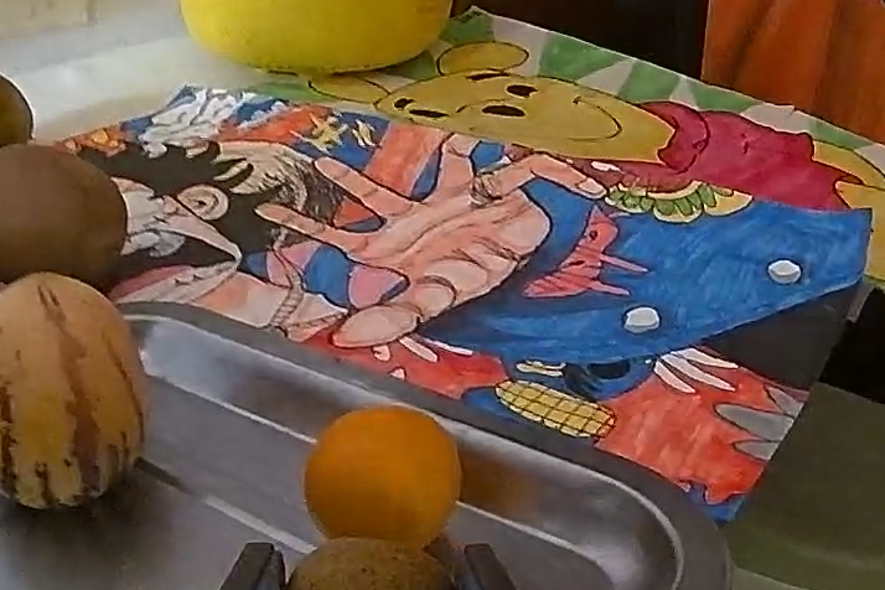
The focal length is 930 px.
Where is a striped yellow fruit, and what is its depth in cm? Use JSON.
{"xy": [51, 378], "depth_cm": 19.4}
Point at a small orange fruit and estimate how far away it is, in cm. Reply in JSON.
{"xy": [382, 474], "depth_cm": 18.3}
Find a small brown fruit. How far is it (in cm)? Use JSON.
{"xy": [37, 211], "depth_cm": 28.8}
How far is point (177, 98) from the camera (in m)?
0.491
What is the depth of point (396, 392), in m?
0.229
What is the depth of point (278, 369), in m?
0.245
